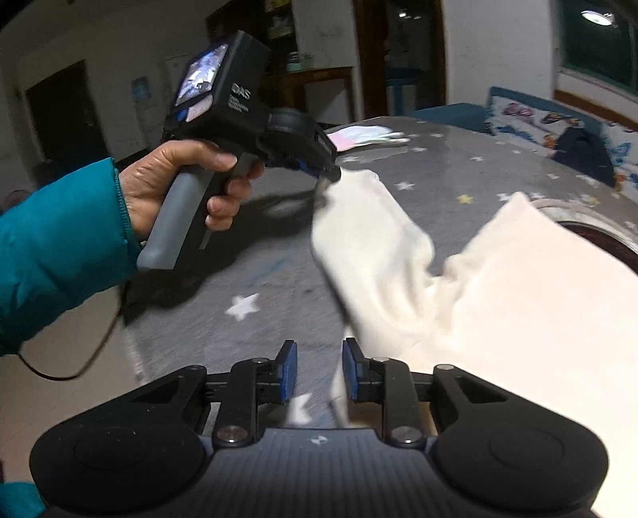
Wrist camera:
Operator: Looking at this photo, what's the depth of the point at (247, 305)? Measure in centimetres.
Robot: 21.5
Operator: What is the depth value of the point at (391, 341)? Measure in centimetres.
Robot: 16.1
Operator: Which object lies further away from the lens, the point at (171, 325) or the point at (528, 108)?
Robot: point at (528, 108)
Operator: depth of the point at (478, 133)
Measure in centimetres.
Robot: 52.6
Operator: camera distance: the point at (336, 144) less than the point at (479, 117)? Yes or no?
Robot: yes
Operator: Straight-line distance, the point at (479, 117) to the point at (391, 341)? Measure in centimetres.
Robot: 178.9
